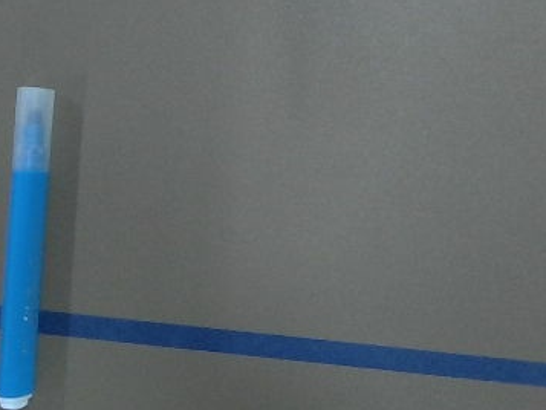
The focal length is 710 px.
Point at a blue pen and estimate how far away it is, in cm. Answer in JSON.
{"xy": [32, 107], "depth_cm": 29.9}
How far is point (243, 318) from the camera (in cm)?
30.1
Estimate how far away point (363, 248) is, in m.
0.30
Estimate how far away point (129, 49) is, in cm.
30.9
